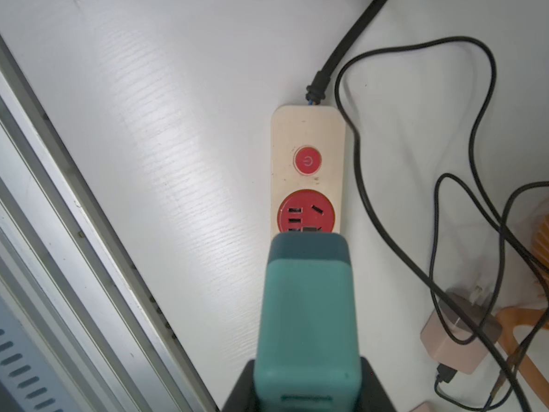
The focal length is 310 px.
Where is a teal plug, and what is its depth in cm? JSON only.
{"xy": [309, 356], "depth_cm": 7.4}
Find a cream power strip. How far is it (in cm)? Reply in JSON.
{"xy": [306, 128], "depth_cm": 19.3}
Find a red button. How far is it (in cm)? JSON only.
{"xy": [309, 155], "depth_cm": 19.5}
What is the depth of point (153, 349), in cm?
25.3
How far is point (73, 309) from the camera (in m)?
0.24
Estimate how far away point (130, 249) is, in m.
0.23
